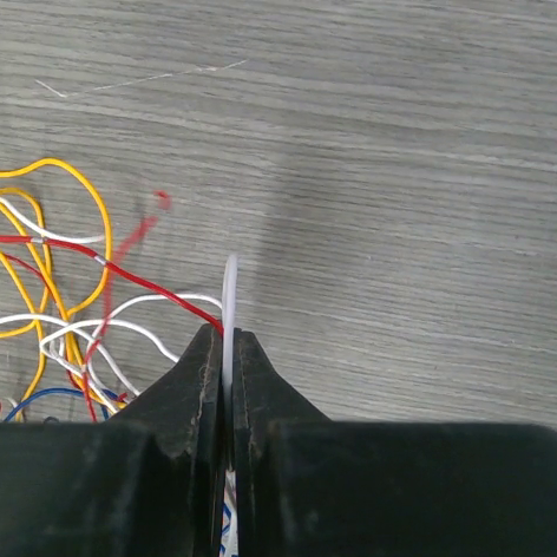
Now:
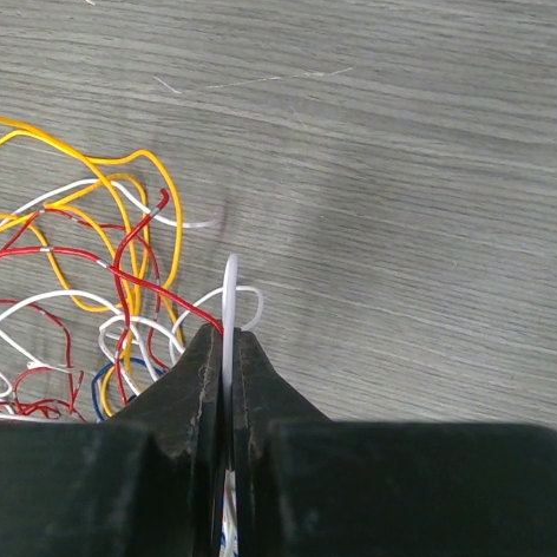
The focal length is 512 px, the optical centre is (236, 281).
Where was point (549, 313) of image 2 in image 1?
[465, 300]
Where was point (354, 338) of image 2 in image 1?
[275, 342]
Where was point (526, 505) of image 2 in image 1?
on the gripper
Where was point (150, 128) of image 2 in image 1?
[38, 136]
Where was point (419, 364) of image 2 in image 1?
[343, 363]
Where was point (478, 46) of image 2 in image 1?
[371, 32]
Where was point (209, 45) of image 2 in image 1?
[92, 43]
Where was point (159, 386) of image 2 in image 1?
on the gripper
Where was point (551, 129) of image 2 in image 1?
[451, 114]
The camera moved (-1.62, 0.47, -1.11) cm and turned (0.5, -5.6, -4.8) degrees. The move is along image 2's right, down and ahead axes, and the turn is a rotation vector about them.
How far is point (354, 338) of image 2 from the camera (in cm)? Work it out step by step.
Same point in image 1: (275, 342)
Lens distortion: small
Corrected for the turn = (275, 342) rotated by (-0.5, 5.6, 4.8) degrees = (320, 352)
Disparity in x = 320 - 354 = -34 px
Pixels from centre = 320 - 236 = 84 px
Depth = (focal length * move right - pixels from centre * move ahead) / disparity = (512 * (-1.62) - 84 * (-1.11)) / (-34) = (-829.44 - (-93.24)) / (-34) = -736.2 / (-34) = 21.7 cm
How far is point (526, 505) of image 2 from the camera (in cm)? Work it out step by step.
Same point in image 1: it moves with the camera, so can't triangulate
Depth ≈ 3.1 cm
